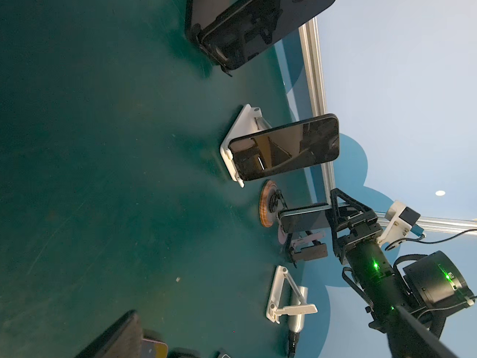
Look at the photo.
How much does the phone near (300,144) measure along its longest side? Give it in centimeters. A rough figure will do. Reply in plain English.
Taking its longest dimension, the phone near (300,144) measures about 14cm.

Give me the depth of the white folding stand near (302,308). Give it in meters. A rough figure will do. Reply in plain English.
The white folding stand near (302,308) has a depth from the camera of 0.52m.

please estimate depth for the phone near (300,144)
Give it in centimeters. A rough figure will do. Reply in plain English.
In this image, the depth of the phone near (300,144) is roughly 31cm.

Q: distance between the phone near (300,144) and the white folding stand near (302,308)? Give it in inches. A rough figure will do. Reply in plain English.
Taking depth into account, the phone near (300,144) and the white folding stand near (302,308) are 14in apart.

